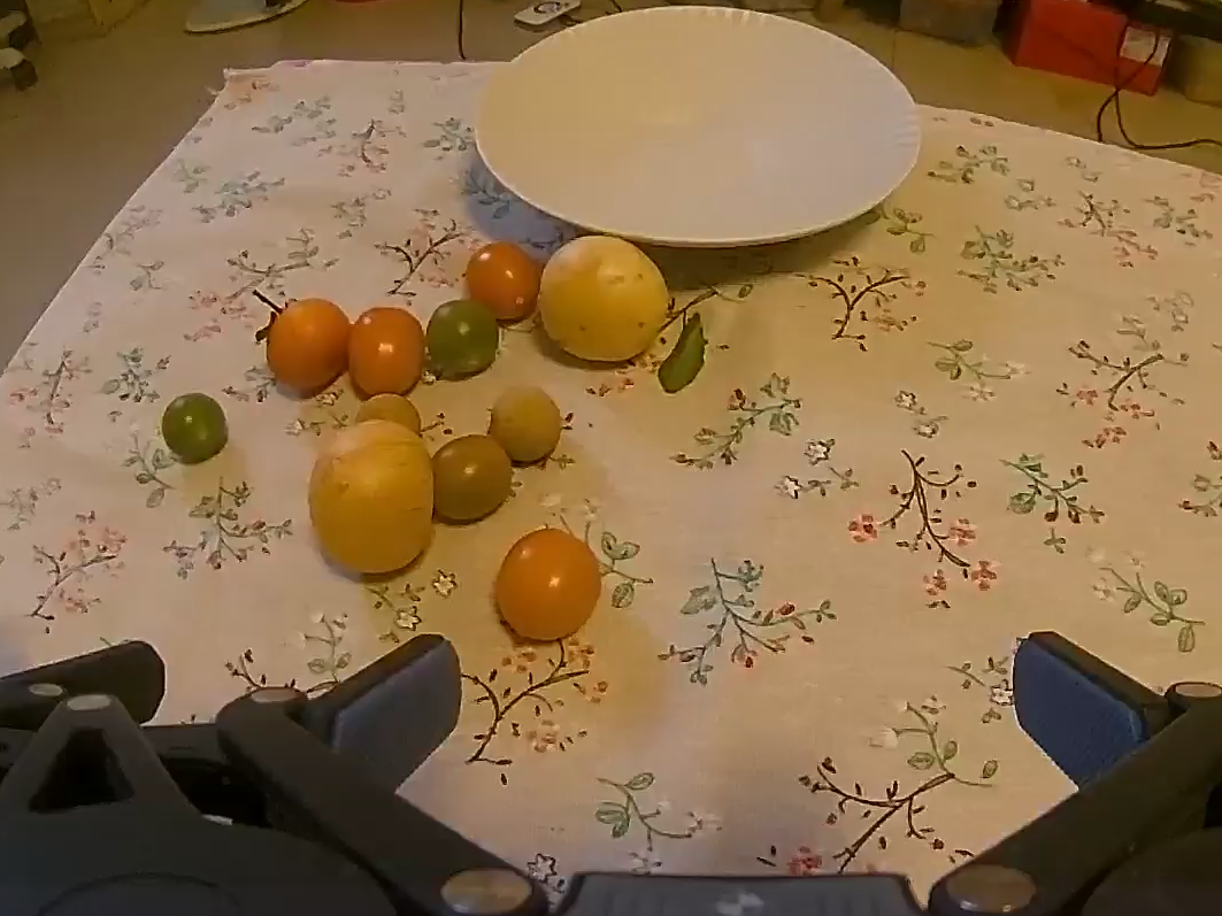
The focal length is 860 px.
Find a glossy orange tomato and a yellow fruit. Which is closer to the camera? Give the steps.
Glossy orange tomato: at (548, 583), depth ~ 25.8 cm
Yellow fruit: at (606, 302), depth ~ 31.4 cm
Compare the depths: 25.8 < 31.4
Closer to the camera: glossy orange tomato
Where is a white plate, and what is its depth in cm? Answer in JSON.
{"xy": [696, 125], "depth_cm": 42.7}
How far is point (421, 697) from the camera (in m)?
0.111
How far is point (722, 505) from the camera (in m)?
0.301
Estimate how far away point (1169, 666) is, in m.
0.264
